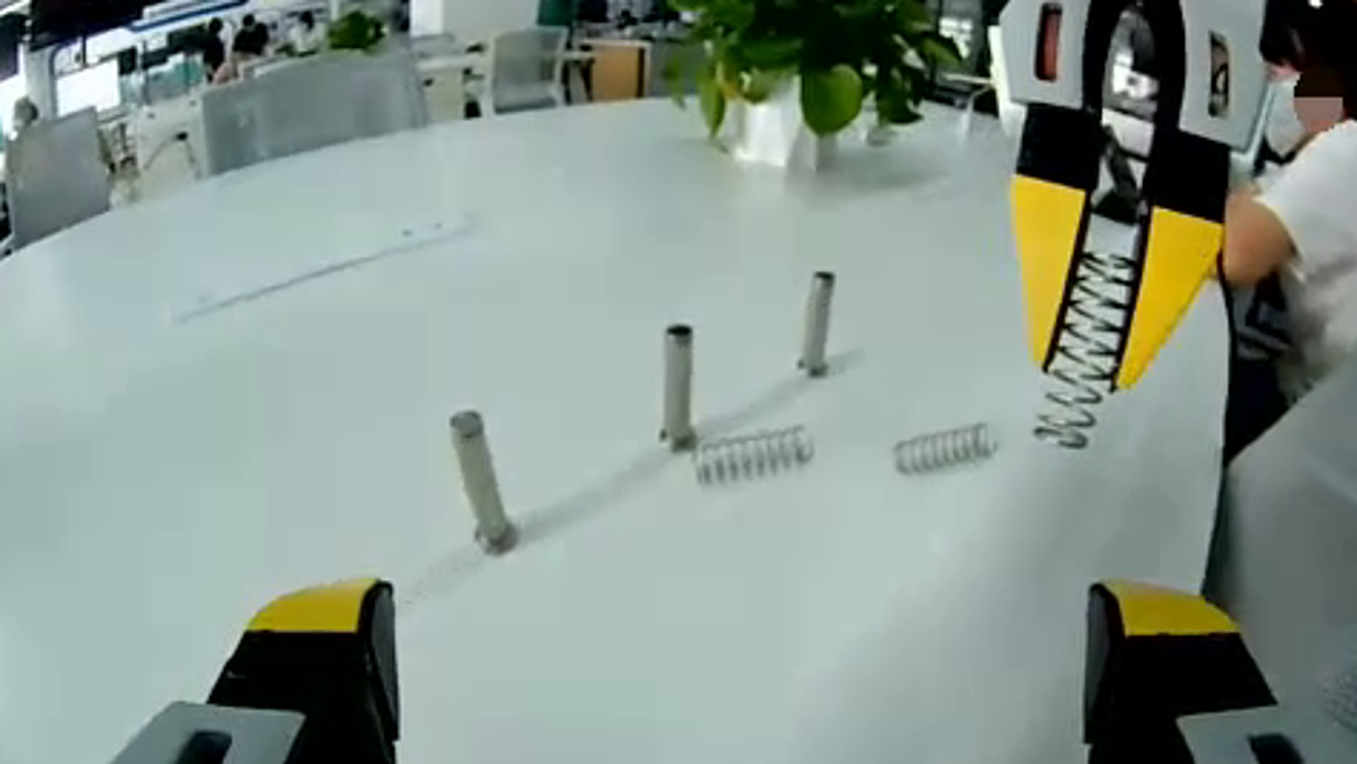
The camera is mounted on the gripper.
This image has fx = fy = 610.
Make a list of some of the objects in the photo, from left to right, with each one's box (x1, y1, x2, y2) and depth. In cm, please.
- gray mesh office chair: [200, 40, 429, 175]; 80.7 cm
- green potted plant: [326, 9, 384, 52]; 240.9 cm
- metal cylindrical pin: [449, 412, 518, 552]; 20.4 cm
- gray mesh office chair: [478, 29, 567, 117]; 290.5 cm
- metal cylindrical pin: [661, 323, 696, 452]; 26.6 cm
- metal cylindrical pin: [799, 272, 836, 378]; 31.5 cm

